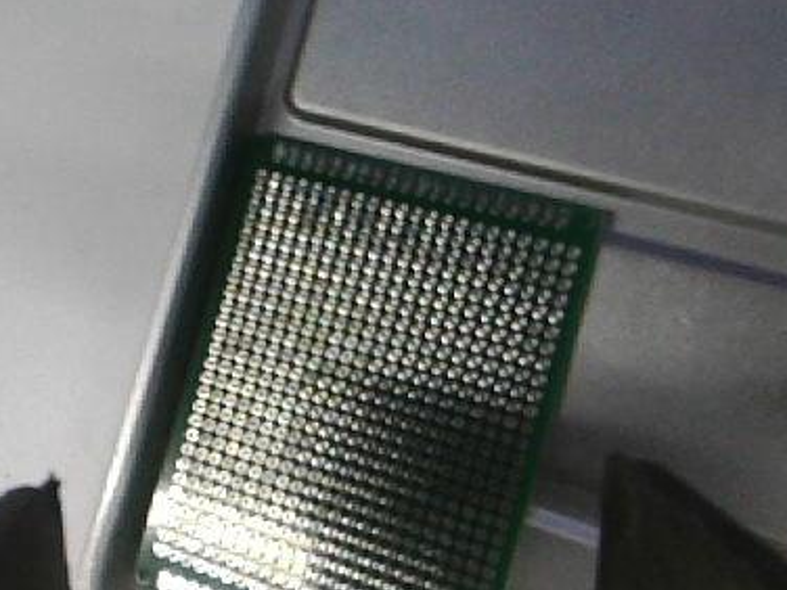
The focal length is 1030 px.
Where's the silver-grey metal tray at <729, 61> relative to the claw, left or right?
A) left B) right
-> B) right
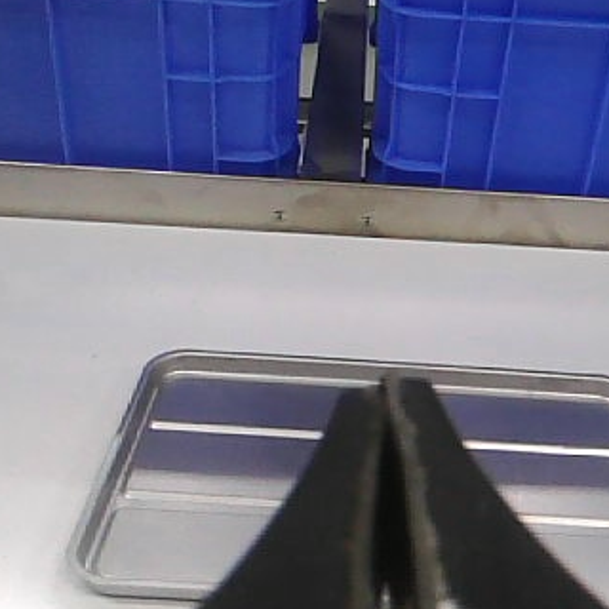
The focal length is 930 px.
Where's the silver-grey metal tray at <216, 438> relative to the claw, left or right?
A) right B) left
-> B) left
